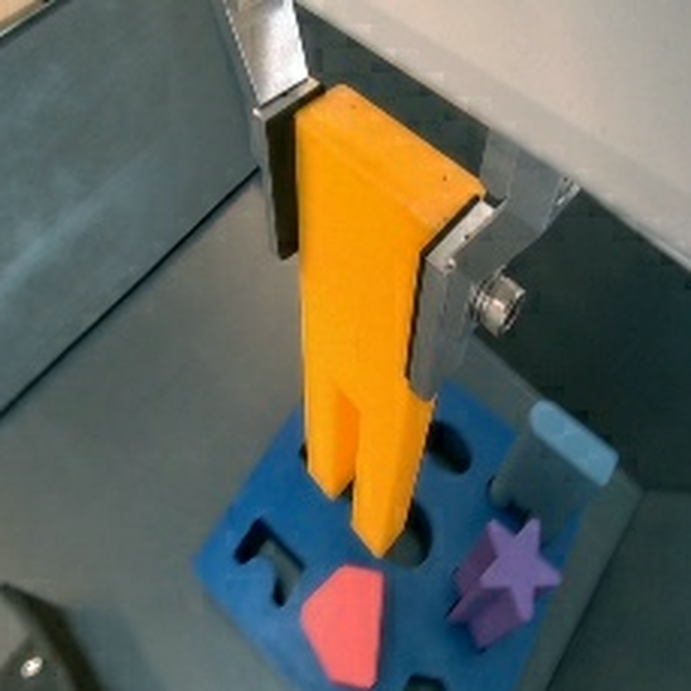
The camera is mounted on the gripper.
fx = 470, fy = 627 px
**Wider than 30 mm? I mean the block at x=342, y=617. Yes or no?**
yes

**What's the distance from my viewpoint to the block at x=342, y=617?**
approximately 29.9 cm

